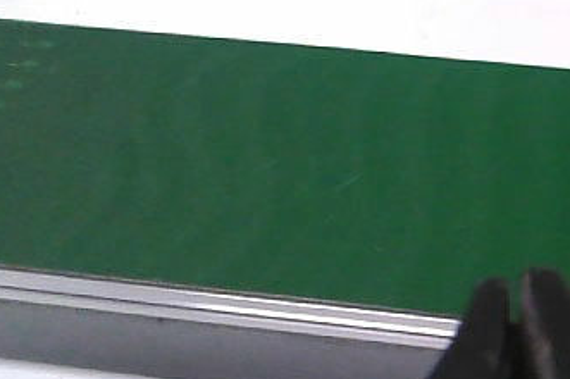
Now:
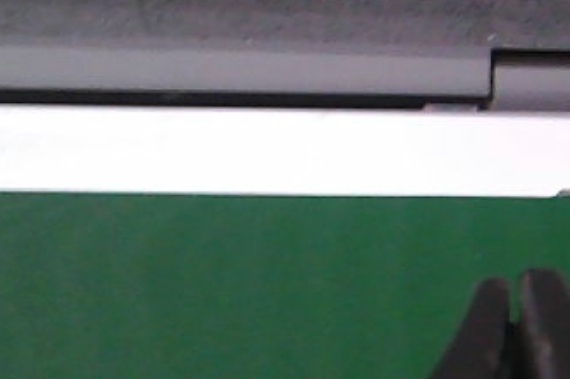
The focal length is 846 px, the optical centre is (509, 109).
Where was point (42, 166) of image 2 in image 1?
[172, 6]
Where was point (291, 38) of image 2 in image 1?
out of view
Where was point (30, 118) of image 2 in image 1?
out of view
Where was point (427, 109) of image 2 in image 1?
out of view
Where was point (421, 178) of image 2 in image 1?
[530, 43]
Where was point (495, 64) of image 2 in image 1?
out of view
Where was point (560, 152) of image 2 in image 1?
out of view
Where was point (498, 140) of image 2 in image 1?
out of view
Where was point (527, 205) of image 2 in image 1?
out of view
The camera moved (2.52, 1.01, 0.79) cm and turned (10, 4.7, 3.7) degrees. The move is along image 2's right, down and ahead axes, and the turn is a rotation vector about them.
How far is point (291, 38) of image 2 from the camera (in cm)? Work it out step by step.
In image 1: out of view, so can't triangulate
Depth by eye: about 55.9 cm
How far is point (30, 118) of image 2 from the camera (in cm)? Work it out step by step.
In image 1: out of view, so can't triangulate
Depth by eye: about 58.6 cm
